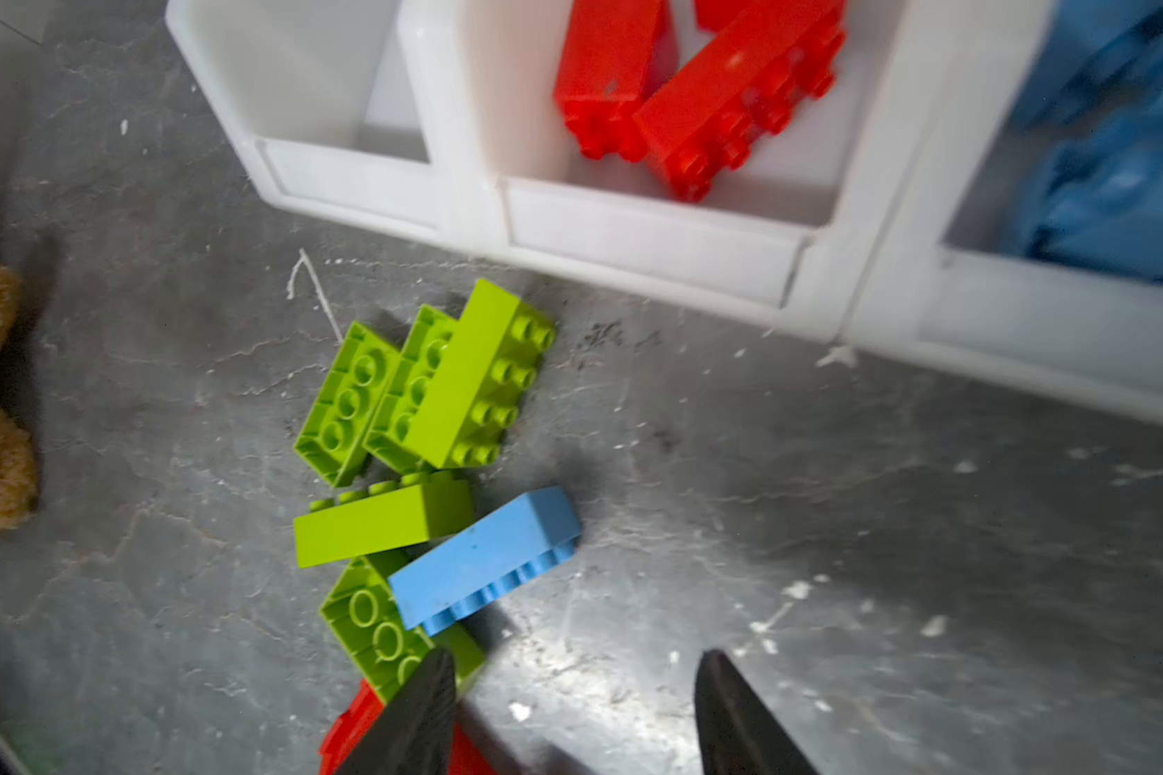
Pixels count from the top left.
In camera coordinates, the blue brick at pixel 483,556 has a depth of 157 mm.
To fit around the blue brick at pixel 483,556, the fingers should spread 25 mm.
